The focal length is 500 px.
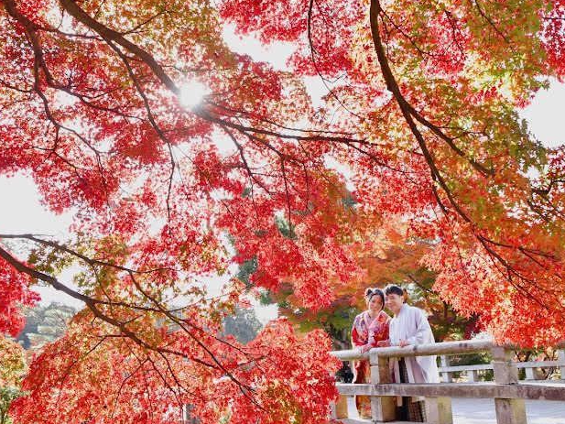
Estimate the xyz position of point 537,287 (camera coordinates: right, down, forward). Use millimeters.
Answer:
(2142, 629, 4153)

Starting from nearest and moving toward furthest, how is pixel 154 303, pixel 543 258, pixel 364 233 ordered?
pixel 543 258, pixel 154 303, pixel 364 233

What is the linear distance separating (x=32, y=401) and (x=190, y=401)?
1.48m

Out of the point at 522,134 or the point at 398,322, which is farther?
the point at 398,322

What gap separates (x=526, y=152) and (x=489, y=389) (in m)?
2.71

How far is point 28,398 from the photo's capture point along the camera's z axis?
479cm

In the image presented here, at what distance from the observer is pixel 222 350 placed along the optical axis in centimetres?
540

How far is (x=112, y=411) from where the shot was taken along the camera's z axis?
530 centimetres

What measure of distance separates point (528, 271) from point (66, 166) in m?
5.92

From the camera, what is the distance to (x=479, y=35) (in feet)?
12.7

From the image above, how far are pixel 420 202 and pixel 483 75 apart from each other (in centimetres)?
152

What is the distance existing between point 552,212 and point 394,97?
168 cm

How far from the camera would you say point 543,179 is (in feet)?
12.2

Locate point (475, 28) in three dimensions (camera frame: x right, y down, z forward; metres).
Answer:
(1.50, -1.42, 3.83)

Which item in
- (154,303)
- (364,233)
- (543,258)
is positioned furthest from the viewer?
(364,233)

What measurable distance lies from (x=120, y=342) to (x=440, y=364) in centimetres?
1312

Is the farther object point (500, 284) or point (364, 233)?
point (364, 233)

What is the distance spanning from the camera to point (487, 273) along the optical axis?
4490 mm

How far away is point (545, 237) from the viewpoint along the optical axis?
3483 millimetres

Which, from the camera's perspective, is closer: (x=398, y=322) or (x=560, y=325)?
(x=560, y=325)

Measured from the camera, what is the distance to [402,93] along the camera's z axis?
14.9ft

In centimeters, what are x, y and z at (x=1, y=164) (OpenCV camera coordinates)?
(-365, -62, 666)

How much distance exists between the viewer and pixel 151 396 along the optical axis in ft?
17.8
